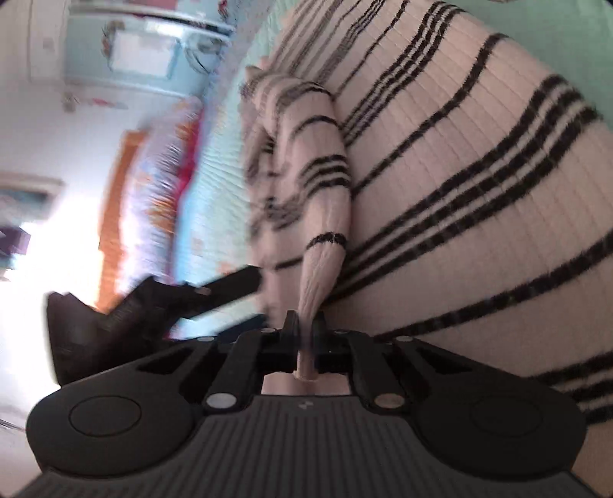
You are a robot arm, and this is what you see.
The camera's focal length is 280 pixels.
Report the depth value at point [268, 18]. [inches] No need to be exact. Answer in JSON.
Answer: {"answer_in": 18}
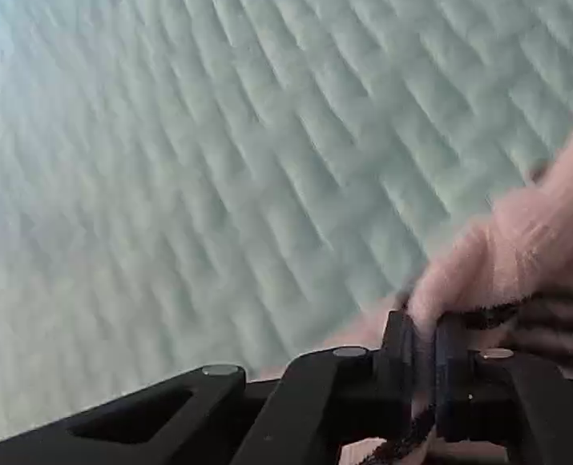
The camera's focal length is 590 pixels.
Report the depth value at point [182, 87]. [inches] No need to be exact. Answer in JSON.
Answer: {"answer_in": 13}
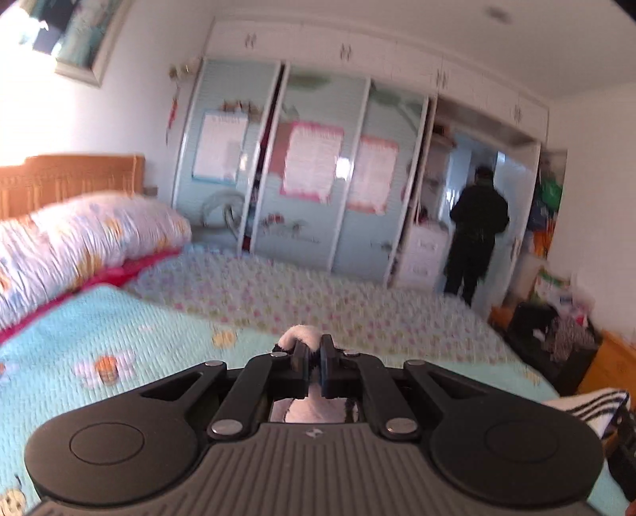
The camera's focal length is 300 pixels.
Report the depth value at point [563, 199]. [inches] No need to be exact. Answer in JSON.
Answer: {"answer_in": 72}
